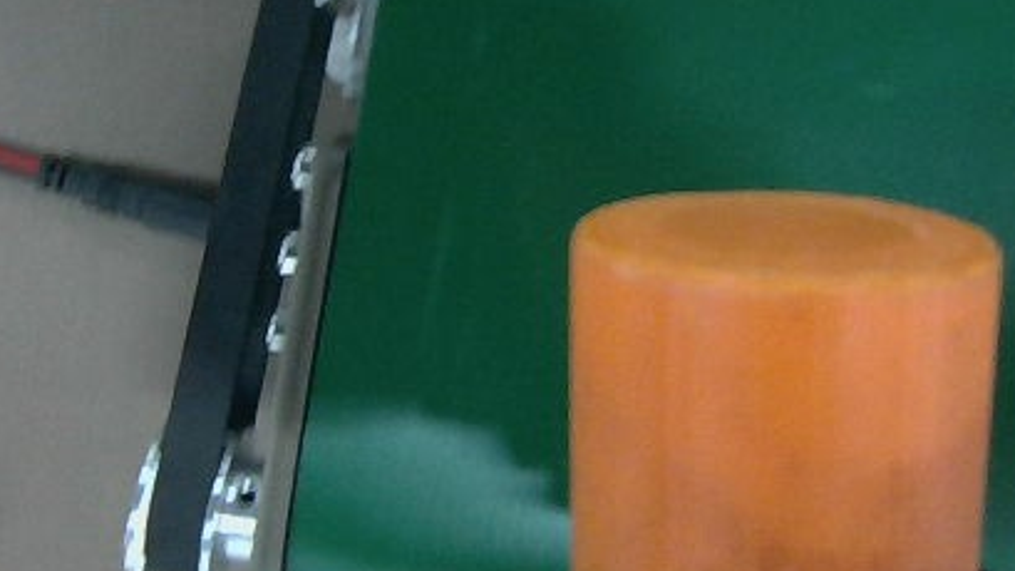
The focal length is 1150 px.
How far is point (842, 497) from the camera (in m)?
0.111
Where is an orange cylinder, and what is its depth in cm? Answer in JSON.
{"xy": [785, 351], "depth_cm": 10.8}
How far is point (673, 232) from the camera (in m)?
0.124
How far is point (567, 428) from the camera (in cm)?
20.0
